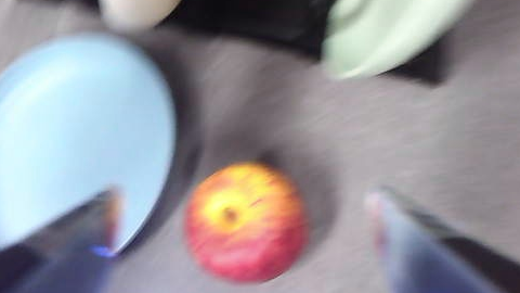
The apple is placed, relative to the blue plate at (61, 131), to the right in this shot.
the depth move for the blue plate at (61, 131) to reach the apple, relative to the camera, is closer
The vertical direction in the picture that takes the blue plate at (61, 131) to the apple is down.
